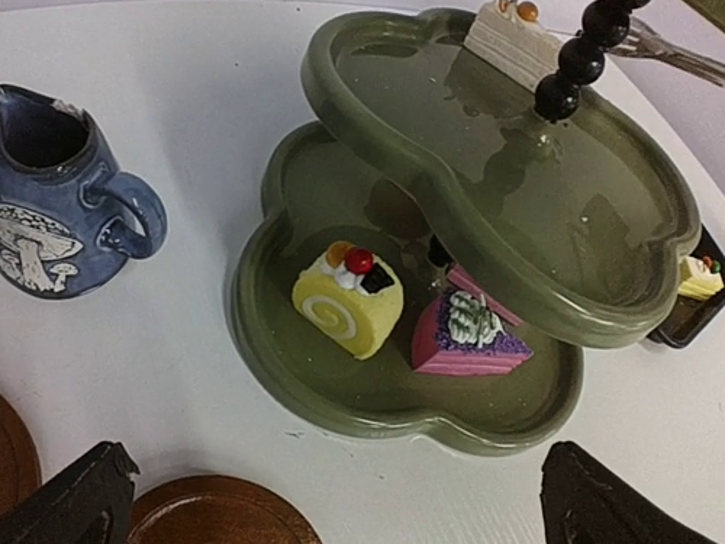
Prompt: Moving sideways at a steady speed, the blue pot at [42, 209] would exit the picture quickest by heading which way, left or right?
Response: left

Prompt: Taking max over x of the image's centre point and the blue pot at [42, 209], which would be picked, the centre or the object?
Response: the centre

